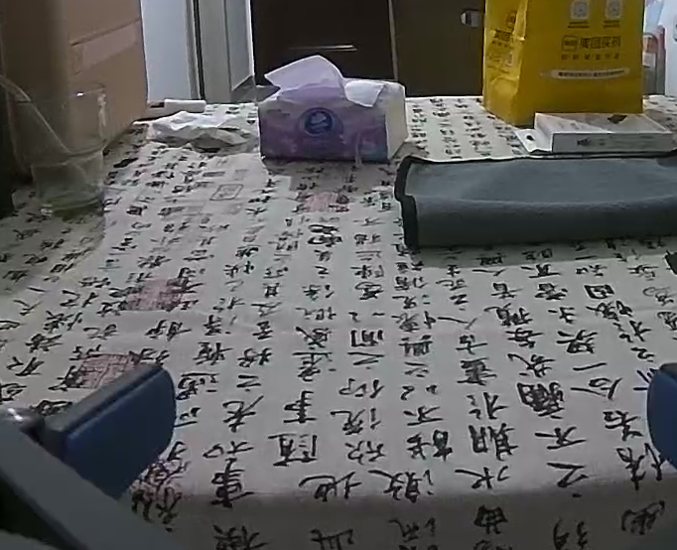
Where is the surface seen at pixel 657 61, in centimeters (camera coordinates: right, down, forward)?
(102.4, -67.8, 216.3)

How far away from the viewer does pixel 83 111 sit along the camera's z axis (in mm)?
624

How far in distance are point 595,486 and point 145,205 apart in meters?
0.470

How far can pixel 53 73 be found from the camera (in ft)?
2.125

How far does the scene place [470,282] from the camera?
1.550 feet

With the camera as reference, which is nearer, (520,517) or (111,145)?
(520,517)

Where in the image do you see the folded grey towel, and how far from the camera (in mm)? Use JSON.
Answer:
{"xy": [580, 204], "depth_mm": 515}

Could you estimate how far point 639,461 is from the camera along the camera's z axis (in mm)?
295

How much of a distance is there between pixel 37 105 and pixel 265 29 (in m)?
4.580

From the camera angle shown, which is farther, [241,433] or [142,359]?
[142,359]

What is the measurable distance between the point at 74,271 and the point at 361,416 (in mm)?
268

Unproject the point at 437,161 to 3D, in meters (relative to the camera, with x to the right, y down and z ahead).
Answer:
(0.091, -0.105, 0.679)

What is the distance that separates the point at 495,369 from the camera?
1.234 feet

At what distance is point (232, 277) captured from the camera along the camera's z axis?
49.9cm

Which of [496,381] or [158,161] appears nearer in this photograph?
[496,381]

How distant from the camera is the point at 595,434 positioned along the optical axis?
0.318 metres

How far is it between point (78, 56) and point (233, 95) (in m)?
4.134

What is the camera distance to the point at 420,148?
0.766 meters
